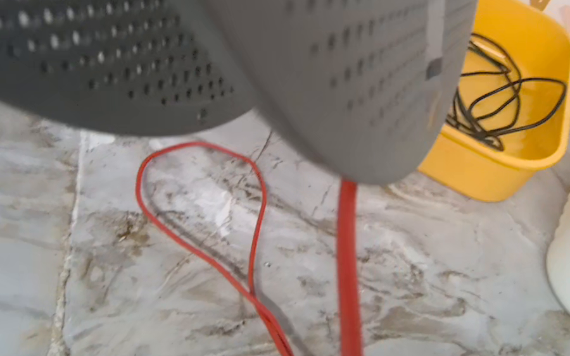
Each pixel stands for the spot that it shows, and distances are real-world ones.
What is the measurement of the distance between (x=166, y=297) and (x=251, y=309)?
50mm

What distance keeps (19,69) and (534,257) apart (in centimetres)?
34.3

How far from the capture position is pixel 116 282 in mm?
278

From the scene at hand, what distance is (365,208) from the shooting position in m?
0.33

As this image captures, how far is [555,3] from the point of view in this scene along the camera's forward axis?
0.46 m

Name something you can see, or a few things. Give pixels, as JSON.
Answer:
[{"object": "red wire", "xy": [349, 280]}]

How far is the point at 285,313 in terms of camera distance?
10.81 inches

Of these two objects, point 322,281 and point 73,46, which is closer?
point 73,46

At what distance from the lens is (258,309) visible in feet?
0.90

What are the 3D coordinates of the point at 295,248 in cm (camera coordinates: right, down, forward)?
(0.9, 4.5, 30.1)

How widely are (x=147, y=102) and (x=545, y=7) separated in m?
0.54

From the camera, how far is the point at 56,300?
0.27 meters

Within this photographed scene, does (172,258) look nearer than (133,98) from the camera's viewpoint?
No

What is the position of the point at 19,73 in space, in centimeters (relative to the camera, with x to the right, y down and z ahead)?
(-4.6, -1.8, 8.4)

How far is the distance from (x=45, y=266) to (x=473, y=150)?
28.1 cm

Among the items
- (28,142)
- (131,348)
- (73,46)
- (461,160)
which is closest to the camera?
(73,46)

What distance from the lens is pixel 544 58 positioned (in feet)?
1.37

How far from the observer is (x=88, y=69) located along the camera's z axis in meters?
0.09
